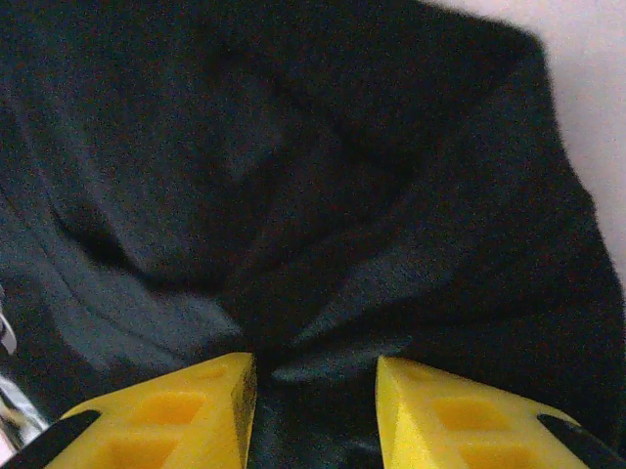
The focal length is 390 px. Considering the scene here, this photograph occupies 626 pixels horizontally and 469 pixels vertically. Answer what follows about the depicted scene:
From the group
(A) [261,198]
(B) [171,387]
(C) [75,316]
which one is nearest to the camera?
(B) [171,387]

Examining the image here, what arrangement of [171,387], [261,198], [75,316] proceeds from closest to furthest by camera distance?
1. [171,387]
2. [261,198]
3. [75,316]

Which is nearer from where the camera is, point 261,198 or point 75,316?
point 261,198

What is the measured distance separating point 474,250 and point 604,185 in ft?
0.090

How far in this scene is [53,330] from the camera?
151mm

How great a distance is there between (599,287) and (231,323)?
8.1 centimetres

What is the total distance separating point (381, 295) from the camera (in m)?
0.083

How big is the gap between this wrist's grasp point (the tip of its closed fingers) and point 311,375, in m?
0.002

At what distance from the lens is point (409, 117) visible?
8.1 centimetres

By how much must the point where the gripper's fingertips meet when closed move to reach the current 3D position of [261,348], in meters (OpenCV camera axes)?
(-0.014, -0.004, 0.005)

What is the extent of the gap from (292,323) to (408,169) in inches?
1.78

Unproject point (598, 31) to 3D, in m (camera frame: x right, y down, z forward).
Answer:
(0.052, -0.037, 0.069)

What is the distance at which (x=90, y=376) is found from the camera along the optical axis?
14.3 cm

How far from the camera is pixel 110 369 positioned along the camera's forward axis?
135 mm

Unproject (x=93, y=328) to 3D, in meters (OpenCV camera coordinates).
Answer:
(-0.078, 0.034, 0.136)

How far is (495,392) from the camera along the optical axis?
2.78 inches

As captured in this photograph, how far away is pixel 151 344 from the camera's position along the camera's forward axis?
11.9cm

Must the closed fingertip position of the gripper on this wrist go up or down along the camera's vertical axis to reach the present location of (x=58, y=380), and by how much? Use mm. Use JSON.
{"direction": "down", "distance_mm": 25}

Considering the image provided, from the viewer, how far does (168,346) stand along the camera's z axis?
4.53 inches

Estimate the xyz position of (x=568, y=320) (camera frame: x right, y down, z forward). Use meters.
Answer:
(0.052, 0.017, 0.076)

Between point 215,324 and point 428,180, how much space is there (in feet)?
0.208

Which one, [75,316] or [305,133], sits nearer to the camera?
[305,133]

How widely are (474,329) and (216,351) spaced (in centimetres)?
6.5

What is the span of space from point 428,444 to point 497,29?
0.075 meters

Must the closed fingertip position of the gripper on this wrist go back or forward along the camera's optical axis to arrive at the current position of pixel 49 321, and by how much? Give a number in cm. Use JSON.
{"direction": "forward", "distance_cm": 5.7}

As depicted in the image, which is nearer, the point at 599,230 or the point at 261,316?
the point at 599,230

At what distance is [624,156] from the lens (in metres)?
0.071
